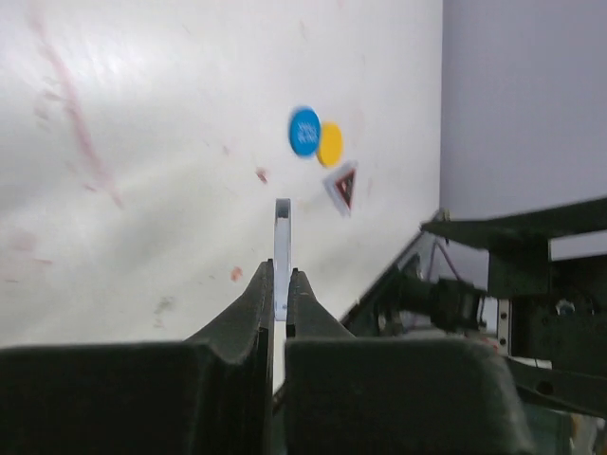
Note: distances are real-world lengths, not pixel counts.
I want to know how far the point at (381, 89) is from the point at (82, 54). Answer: 404 millimetres
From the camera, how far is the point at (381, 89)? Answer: 521 millimetres
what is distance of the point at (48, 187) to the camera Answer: 201 millimetres
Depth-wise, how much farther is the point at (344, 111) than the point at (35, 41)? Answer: 260 millimetres
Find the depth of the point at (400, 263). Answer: 674 millimetres
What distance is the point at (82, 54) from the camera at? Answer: 205 millimetres
